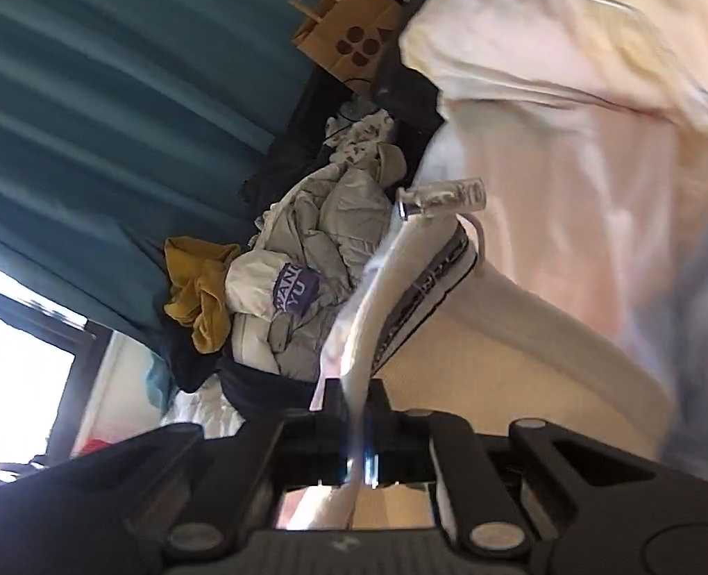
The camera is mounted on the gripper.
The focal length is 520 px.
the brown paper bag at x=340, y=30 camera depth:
1291 millimetres
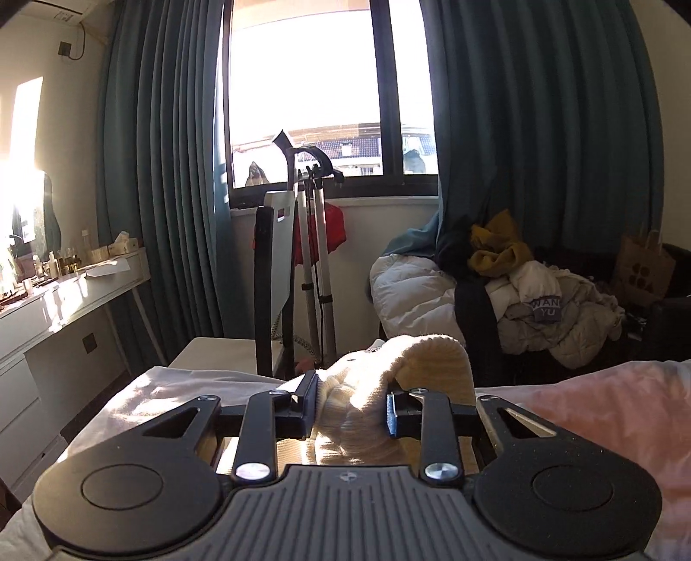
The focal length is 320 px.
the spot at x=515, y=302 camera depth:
874 millimetres
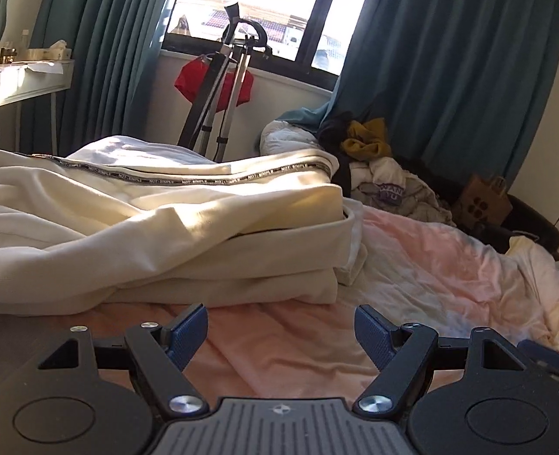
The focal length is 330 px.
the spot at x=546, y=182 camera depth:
1462 millimetres
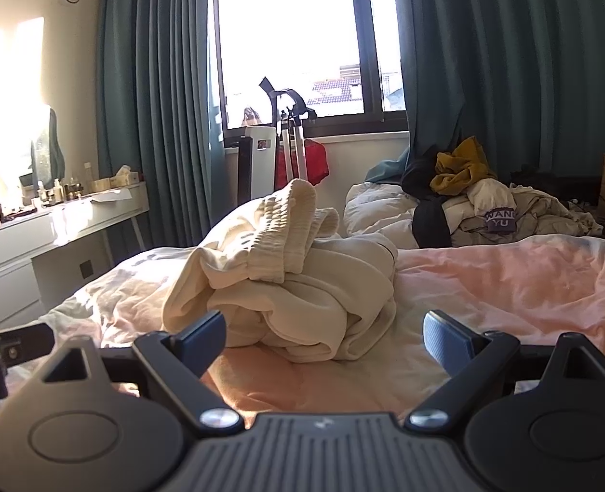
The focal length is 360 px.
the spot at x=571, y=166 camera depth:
1307 millimetres
